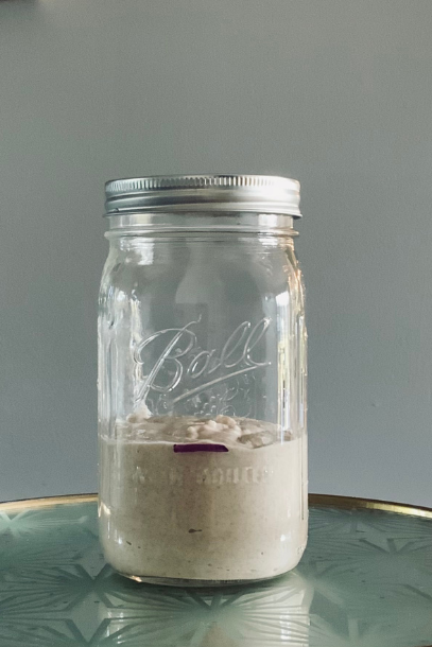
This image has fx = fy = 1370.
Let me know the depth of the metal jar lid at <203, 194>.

About 579 mm from the camera.

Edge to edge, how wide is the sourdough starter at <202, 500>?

Just about 88 mm.

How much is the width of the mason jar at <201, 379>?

I'd estimate 90 mm.

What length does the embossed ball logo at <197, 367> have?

Roughly 59 mm at its longest.

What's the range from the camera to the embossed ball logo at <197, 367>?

617 mm or so.

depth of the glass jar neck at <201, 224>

The camera is 593 mm from the glass jar neck at <201, 224>.

